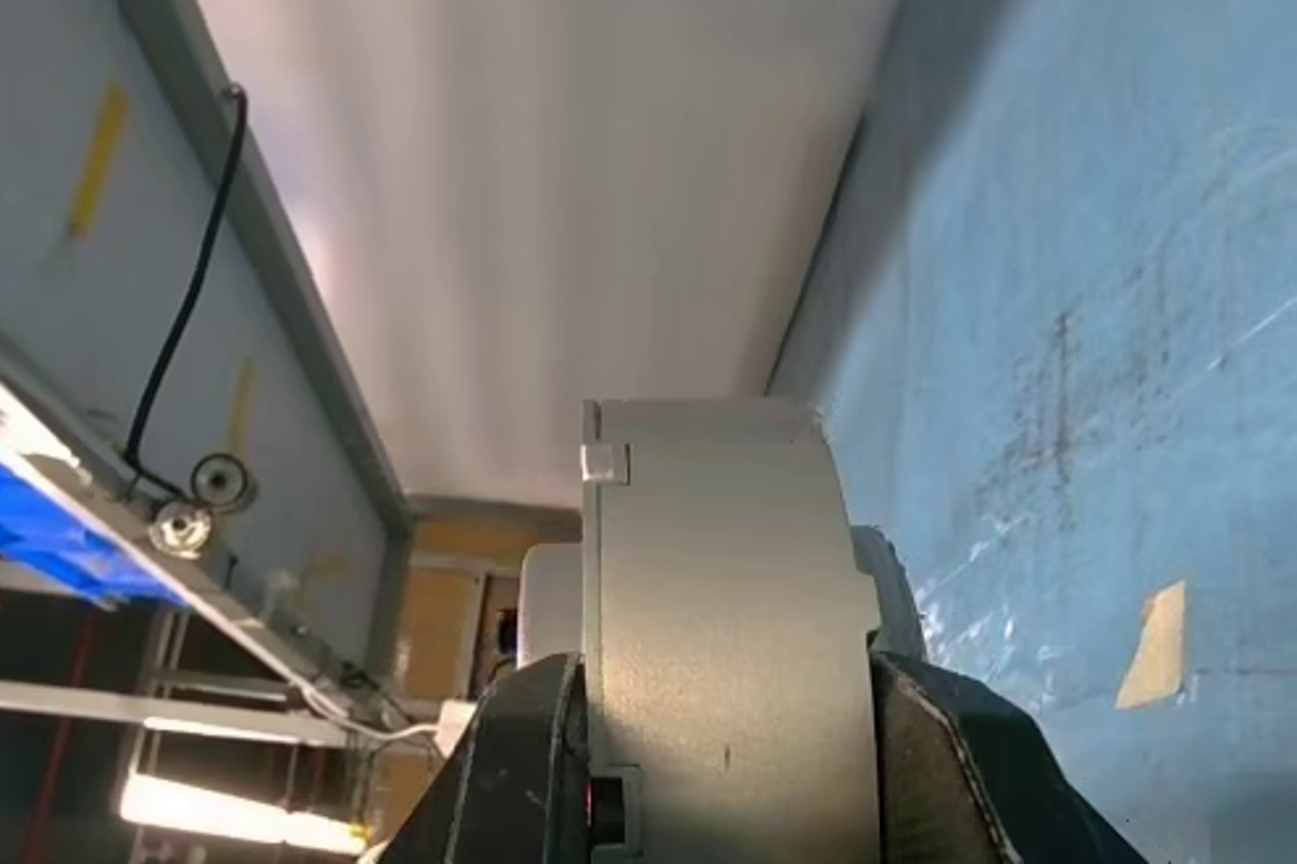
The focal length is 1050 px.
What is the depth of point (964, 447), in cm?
38.6
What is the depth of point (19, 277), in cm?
51.1
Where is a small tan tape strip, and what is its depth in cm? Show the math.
Pixel: (1156, 673)
Opposite edges: (1146, 701), (1182, 581)
Apparent size = sqrt((1182 - 1146)**2 + (701 - 581)**2) = 125 px
Actual size ~ 2.8 cm
Distance from the camera = focal length * actual size / apparent size = 1050 * 2.8 / 125 = 23.5 cm
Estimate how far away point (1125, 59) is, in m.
0.29
